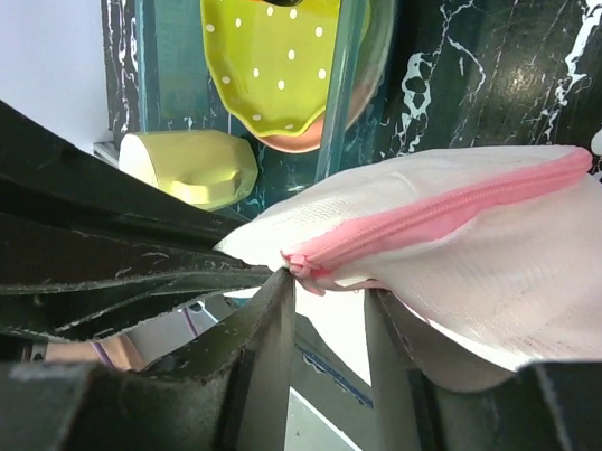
Input: The pink zip @ <426, 219> stays where it is. Does the yellow-green plate @ <270, 54> need to be moved left or right to reach it?
Output: Right.
Input: What depth direction, closer to the camera or farther from it, takes the yellow-green plate @ <270, 54> to the pink zip @ <426, 219>?
Output: Closer.
Input: Image question: is the pink zip @ <426, 219> up or down from the yellow-green plate @ <270, 54>?
Output: Down.
